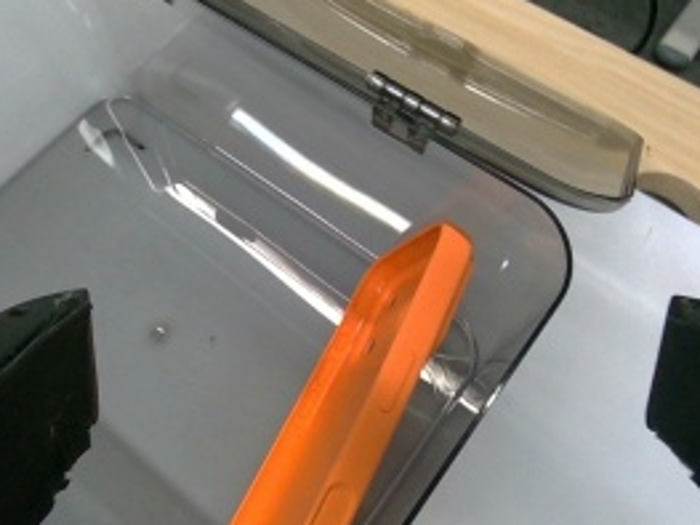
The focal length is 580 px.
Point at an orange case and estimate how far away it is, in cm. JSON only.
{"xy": [413, 299], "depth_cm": 16.9}
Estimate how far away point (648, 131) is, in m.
0.307
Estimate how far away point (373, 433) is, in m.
0.155
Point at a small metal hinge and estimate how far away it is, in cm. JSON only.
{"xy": [411, 118], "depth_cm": 16.7}
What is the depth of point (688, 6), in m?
1.250
